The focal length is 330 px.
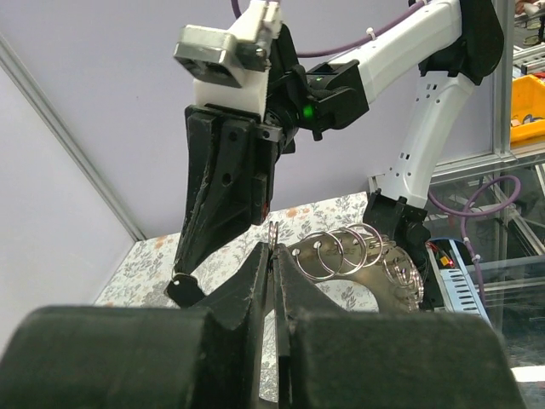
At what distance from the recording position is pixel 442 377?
0.100ft

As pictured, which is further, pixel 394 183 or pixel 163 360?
pixel 394 183

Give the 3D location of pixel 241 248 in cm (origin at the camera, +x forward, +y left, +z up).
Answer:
(80.2, 8.1, -9.5)

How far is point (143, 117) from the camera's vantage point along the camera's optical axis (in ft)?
2.714

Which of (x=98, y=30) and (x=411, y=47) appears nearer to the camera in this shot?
(x=411, y=47)

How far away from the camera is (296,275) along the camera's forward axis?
0.342 feet

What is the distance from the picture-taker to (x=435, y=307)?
0.497 m

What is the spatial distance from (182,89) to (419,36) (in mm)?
551

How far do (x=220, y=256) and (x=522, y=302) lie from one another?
23.36 inches

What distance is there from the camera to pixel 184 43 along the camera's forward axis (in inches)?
8.62

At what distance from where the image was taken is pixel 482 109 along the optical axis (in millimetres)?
702

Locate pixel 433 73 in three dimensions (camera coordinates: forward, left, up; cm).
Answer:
(46.0, -22.4, 19.0)

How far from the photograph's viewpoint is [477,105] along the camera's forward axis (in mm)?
699

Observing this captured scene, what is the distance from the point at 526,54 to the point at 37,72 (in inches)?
55.76

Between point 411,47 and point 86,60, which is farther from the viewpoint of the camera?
point 86,60

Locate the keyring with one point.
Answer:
[358, 249]

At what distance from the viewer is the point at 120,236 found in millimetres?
1006

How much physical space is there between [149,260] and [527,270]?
1.086 metres
